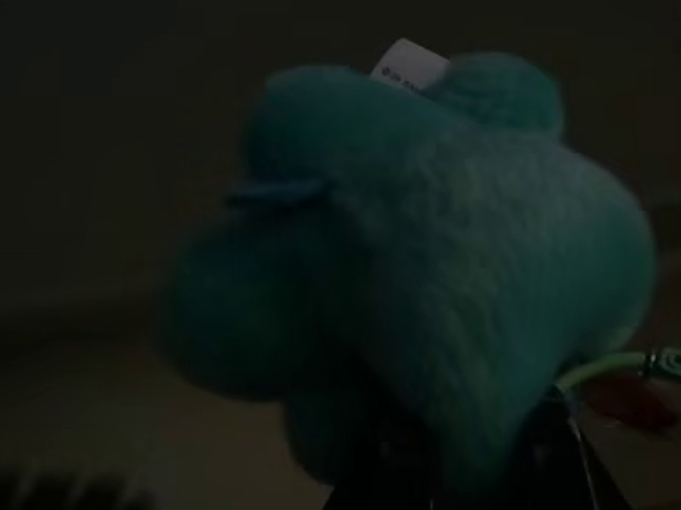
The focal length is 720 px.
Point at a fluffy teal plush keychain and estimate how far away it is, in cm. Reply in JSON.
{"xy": [417, 251], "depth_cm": 8.8}
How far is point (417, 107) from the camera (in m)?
0.109
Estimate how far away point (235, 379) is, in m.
0.111
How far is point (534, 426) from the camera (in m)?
0.085
